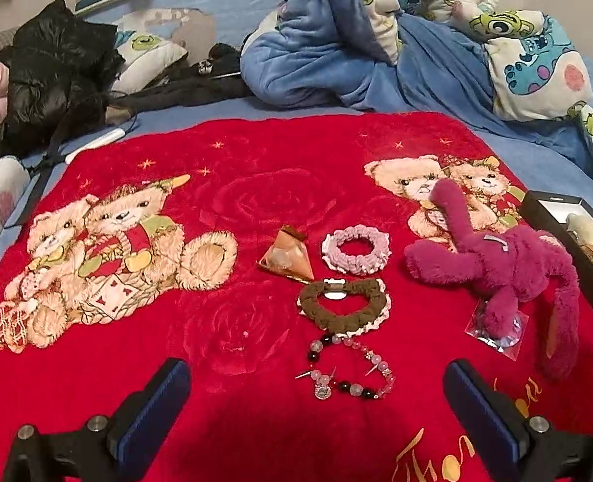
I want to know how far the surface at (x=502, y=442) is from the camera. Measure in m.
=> About 0.052 metres.
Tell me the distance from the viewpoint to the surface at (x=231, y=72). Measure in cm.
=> About 88.7 centimetres.
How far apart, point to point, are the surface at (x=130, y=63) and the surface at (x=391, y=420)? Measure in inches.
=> About 48.7 inches.
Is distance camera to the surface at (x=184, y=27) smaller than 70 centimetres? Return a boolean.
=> False
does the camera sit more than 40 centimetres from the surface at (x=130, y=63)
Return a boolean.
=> True
